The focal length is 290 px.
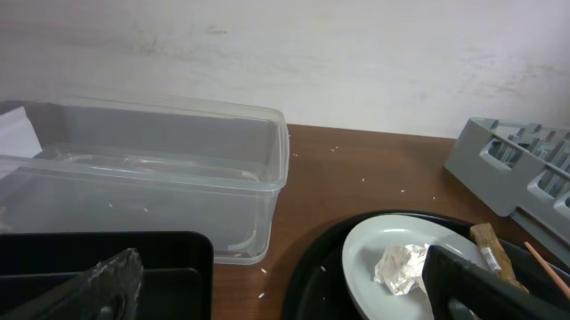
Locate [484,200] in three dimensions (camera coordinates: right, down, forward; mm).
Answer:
(329, 66, 473)

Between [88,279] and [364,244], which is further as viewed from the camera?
[364,244]

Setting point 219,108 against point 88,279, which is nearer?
point 88,279

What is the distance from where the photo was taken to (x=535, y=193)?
1.312 ft

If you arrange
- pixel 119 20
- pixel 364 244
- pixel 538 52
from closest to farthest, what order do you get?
pixel 364 244, pixel 119 20, pixel 538 52

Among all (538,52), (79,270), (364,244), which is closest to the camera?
(79,270)

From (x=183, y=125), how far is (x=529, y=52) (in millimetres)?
731

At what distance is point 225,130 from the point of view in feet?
1.343

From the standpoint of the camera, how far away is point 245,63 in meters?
0.563

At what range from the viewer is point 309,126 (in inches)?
25.38

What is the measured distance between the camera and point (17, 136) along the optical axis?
328mm

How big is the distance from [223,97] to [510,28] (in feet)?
1.997

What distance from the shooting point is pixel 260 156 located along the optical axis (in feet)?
1.418

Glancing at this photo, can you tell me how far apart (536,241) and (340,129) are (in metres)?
0.391

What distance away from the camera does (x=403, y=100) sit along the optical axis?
645mm

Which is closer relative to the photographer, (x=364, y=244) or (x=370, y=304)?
(x=370, y=304)

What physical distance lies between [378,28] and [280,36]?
190 mm

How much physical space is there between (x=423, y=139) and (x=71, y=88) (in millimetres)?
752

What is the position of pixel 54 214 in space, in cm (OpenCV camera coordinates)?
(-21.1, 5.0, 26.1)

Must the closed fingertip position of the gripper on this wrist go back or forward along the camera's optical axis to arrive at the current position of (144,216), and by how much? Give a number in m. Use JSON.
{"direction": "forward", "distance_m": 0.166}

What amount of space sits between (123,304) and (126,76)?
568 mm

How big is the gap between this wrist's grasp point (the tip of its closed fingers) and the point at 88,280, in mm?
54

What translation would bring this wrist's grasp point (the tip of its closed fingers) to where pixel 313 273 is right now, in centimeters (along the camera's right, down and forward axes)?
(2.9, 8.1, 19.8)

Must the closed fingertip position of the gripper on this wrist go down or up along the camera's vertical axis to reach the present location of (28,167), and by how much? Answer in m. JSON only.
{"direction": "up", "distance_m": 0.028}

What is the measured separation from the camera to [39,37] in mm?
499

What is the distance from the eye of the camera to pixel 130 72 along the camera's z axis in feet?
1.793

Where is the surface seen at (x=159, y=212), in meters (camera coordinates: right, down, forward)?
(-0.113, 0.047, 0.259)
